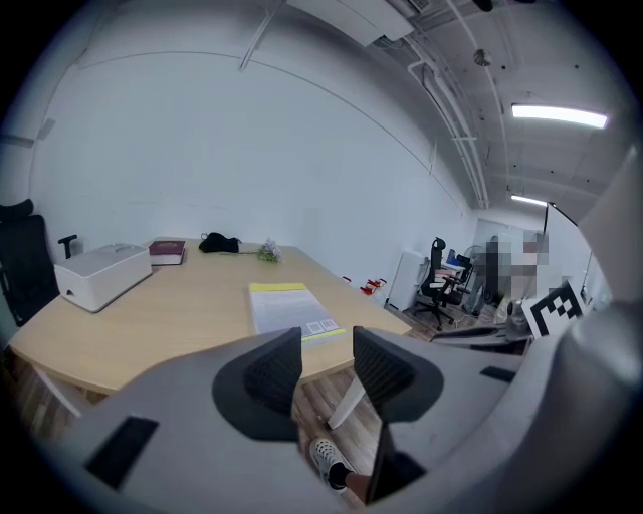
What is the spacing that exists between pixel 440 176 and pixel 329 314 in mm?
3153

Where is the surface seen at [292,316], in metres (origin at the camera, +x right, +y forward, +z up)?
(-0.073, 0.335, -0.144)

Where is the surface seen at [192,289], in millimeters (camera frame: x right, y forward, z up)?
(-366, 336, -95)

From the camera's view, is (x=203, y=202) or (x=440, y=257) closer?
(x=203, y=202)

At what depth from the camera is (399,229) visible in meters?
1.810

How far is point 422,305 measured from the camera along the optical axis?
2086mm

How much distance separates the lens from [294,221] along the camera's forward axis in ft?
3.688

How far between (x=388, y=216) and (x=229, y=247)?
5.214 feet

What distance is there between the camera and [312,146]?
3.315ft

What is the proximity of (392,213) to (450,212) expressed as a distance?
7.545 ft

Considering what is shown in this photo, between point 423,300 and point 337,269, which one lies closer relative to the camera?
point 337,269

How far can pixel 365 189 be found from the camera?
1.365 m

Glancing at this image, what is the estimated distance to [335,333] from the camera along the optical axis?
30.5 cm

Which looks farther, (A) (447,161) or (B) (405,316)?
(A) (447,161)

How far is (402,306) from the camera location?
6.574ft

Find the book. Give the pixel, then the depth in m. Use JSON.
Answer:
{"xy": [292, 307], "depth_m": 0.369}

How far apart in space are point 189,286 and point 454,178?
171.19 inches

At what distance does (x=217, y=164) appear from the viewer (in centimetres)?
74.7
